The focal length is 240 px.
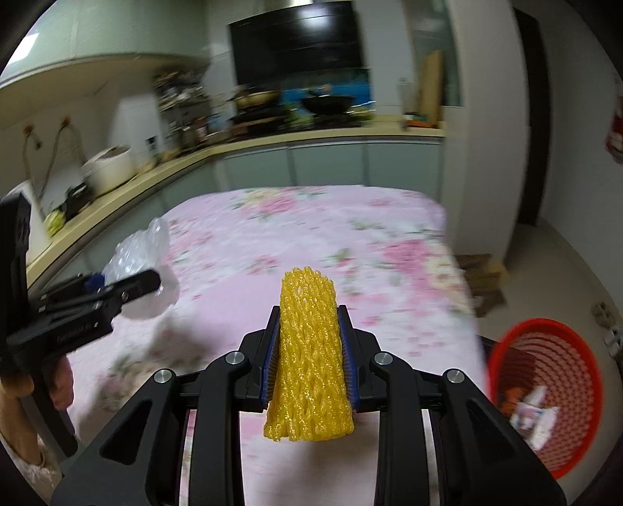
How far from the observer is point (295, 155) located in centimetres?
109.3

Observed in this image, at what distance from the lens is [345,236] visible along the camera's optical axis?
36.4 centimetres

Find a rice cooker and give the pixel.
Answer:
(109, 171)

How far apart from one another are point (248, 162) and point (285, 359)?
1225 mm

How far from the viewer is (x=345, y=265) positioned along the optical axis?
1.007ft

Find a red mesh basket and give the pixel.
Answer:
(545, 342)

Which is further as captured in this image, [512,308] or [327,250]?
[512,308]

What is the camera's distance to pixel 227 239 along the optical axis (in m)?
0.412

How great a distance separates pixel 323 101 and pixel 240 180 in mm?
607

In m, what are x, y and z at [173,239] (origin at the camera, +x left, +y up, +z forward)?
(0.282, 0.034, 0.443)

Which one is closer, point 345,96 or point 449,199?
point 449,199

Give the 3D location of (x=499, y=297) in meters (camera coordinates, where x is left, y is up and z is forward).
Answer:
(-1.033, -0.224, 0.985)

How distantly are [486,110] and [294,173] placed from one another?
3.047 feet

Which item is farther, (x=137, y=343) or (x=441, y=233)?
(x=441, y=233)

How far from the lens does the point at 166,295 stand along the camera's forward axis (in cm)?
17.2

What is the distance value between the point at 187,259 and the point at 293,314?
13.54 inches

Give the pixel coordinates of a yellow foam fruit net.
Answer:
(309, 362)

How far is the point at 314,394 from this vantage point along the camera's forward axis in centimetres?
7.3

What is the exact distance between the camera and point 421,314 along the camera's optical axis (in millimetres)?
221

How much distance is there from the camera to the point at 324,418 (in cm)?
6.6
